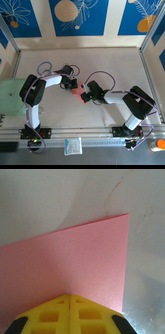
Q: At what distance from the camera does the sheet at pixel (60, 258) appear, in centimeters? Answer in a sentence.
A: The sheet at pixel (60, 258) appears at a camera distance of 7.9 cm.
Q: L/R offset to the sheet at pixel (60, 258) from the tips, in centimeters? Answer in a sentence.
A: The arm's lateral step to align the jaws with the sheet at pixel (60, 258) is 0.6 cm left.
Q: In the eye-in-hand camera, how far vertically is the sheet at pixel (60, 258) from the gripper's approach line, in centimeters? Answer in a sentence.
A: Seen from the wrist camera, the sheet at pixel (60, 258) sits off the gripper axis vertically, at 3.4 cm up.
